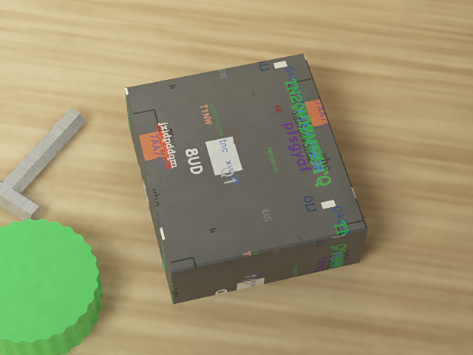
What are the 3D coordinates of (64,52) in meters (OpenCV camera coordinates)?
(-0.075, -0.055, 0.483)

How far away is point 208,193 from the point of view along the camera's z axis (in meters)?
0.41

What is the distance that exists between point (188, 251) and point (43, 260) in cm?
5.5

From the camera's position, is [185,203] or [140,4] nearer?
[185,203]

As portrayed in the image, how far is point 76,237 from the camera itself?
41.5 centimetres

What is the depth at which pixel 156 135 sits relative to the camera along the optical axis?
1.403ft

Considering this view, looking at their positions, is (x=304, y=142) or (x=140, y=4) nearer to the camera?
(x=304, y=142)

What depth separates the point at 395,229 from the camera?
441mm

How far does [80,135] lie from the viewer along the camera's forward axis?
461 mm

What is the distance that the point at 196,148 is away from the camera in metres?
0.42

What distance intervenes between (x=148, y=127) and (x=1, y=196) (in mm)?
65

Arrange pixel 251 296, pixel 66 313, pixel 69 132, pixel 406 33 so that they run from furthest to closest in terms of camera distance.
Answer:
pixel 406 33, pixel 69 132, pixel 251 296, pixel 66 313

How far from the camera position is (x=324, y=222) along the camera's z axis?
40.9 centimetres

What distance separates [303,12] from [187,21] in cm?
5.3

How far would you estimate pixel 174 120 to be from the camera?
0.43 meters

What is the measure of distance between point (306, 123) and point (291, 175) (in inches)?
0.98

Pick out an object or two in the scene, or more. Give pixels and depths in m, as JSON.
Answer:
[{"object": "hex key", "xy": [35, 166], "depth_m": 0.444}]

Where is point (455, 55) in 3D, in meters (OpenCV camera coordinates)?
(0.097, -0.054, 0.487)
